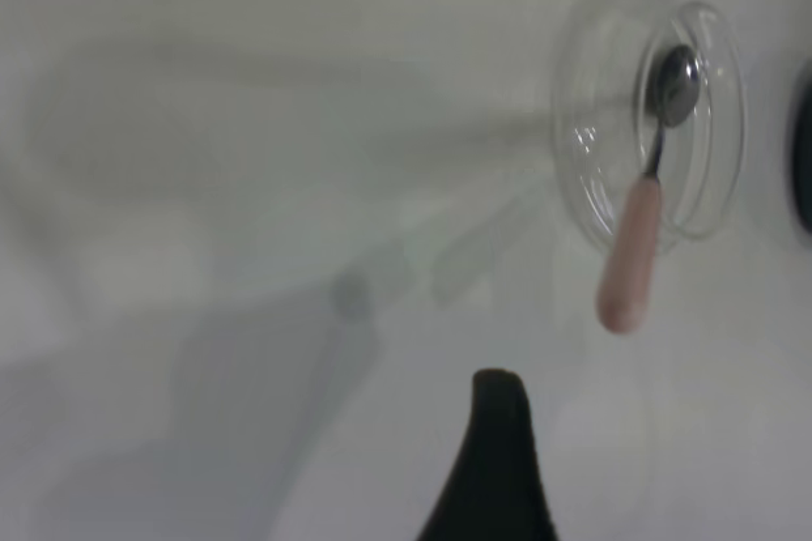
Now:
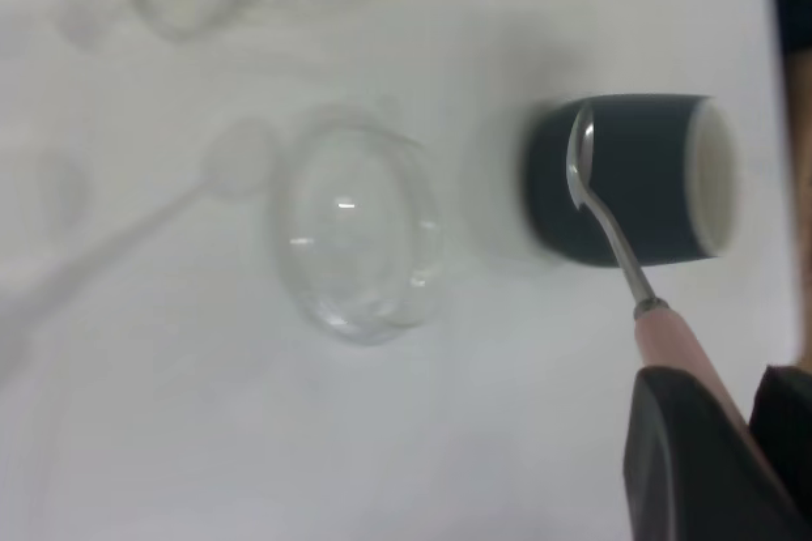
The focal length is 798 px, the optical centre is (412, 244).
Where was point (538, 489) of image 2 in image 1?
[760, 503]
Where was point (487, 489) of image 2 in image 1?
[714, 479]
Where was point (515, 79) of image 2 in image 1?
[798, 25]
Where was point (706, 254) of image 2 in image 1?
out of view
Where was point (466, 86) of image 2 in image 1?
[755, 10]
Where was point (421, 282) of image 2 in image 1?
[688, 207]
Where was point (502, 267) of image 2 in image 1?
[762, 227]
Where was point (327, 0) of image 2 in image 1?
out of view
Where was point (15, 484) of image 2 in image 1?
[294, 247]
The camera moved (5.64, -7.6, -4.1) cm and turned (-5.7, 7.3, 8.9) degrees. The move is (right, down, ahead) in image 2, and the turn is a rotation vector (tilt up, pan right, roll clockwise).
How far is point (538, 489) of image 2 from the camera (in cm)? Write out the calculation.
Same point in image 1: (760, 503)
Lens distortion: small
With the camera's turn undone = (760, 503) rotated by (5.7, -7.3, -8.9) degrees = (666, 363)
Parallax in x = 666 - 538 = 128 px
Pixels from centre = 666 - 412 = 254 px
Depth = (focal length · move right - pixels from centre · move ahead) / parallax = (798 · 5.64 - 254 · (-4.1)) / 128 = (4500.72 - (-1041.4)) / 128 = 5542.12 / 128 = 43.3 cm
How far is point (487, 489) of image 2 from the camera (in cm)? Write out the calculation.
Same point in image 1: (714, 479)
Lens distortion: small
With the camera's turn undone = (714, 479) rotated by (5.7, -7.3, -8.9) degrees = (622, 349)
Parallax in y = 349 - 489 = -140 px
Pixels from centre = 349 - 244 = 105 px
Depth = (focal length · move down - pixels from centre · move ahead) / parallax = (798 · (-7.6) - 105 · (-4.1)) / (-140) = (-6064.8 - (-430.5)) / (-140) = -5634.3 / (-140) = 40.2 cm
